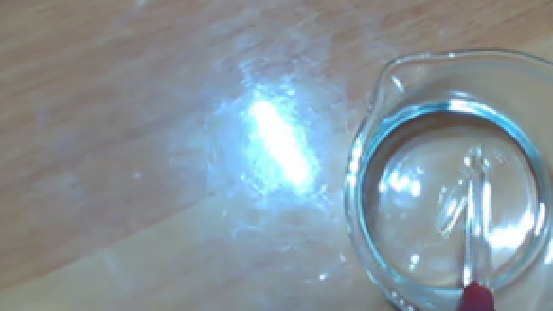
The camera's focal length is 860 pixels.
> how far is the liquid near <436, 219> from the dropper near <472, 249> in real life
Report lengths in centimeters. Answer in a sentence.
The real-world distance between the dropper near <472, 249> and the liquid near <436, 219> is approximately 1.8 cm.
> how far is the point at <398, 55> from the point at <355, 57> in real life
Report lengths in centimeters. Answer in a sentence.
The real-world distance between the point at <355, 57> and the point at <398, 55> is approximately 1.7 cm.
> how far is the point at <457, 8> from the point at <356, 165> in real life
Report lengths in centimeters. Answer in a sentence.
The real-world distance between the point at <356, 165> and the point at <457, 8> is approximately 7.5 cm.
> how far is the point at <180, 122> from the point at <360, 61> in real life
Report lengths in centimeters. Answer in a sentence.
The real-world distance between the point at <360, 61> and the point at <180, 122> is approximately 7.5 cm.
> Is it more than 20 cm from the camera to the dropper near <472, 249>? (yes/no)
Yes
